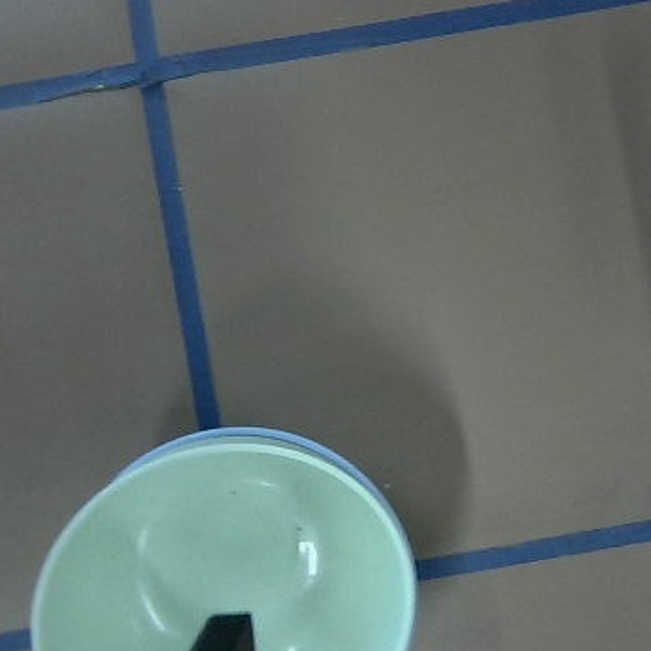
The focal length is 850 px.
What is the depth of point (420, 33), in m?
0.370
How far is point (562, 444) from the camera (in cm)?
38.6
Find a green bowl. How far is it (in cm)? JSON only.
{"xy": [231, 520], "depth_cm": 36.5}
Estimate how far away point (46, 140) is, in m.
0.368
